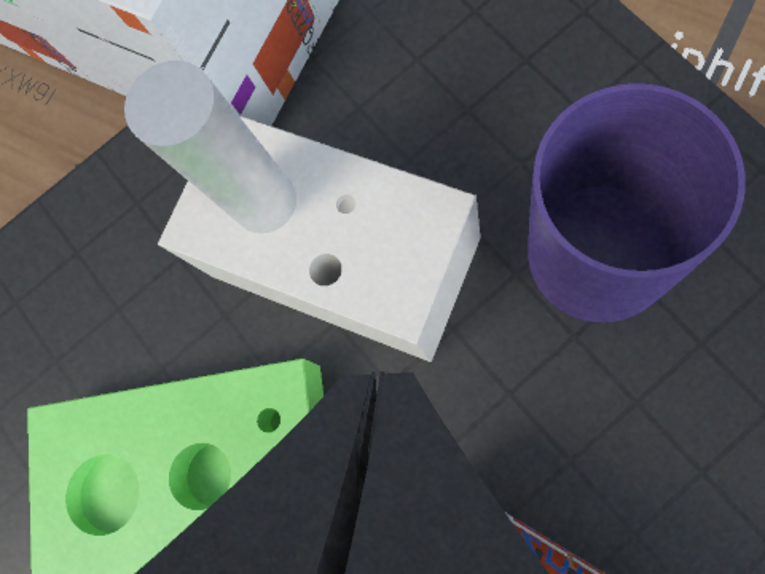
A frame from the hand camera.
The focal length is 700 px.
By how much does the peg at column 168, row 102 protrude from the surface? 67 millimeters
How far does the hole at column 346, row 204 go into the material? 4 millimeters
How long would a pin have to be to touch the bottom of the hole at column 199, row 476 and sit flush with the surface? 14 millimeters
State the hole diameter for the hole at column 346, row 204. 7 millimeters
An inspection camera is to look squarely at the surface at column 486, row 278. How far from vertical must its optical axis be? 0°
